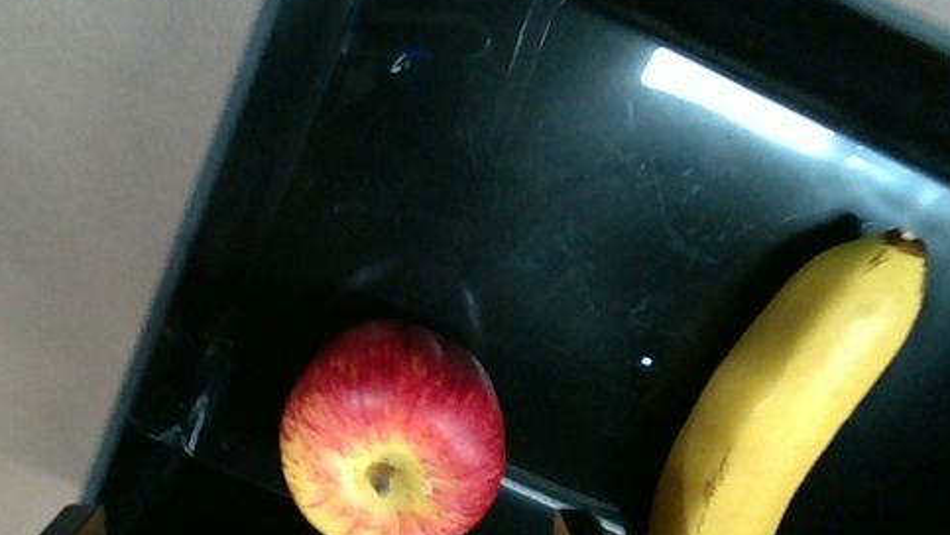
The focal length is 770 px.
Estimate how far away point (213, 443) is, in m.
0.308
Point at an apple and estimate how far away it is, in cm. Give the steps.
Position in the image: (394, 437)
Opposite edges: (280, 439), (504, 439)
Span in pixels = 504 − 280 = 224 px
Real span ≈ 7.0 cm
Depth = focal length × real span / span in pixels = 770 × 7.0 / 224 = 24.1 cm
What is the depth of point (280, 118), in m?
0.231
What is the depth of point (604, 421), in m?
0.295
